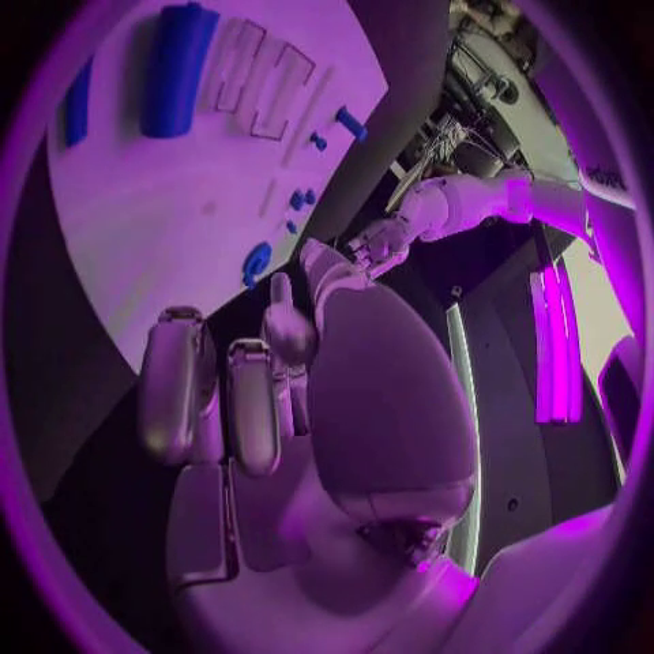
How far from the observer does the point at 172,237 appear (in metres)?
0.125

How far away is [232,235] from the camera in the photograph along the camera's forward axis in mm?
208

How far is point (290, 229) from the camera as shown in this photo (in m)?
0.297

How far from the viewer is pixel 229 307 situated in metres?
0.349

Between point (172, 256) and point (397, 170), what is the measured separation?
5.339 feet

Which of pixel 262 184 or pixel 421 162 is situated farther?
pixel 421 162

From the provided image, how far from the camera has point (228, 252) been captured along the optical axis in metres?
0.228

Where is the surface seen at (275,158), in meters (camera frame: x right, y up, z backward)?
(-0.053, 0.153, -0.172)

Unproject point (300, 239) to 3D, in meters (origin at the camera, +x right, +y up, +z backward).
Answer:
(-0.057, 0.181, -0.451)

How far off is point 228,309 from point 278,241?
0.497 ft

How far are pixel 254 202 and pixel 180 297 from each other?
135mm

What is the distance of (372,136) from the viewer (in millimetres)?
302

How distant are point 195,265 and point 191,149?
114mm

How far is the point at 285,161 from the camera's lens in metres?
0.186

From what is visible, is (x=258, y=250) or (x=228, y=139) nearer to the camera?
(x=228, y=139)

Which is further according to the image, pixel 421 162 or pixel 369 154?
pixel 421 162

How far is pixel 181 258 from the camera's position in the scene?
0.500ft
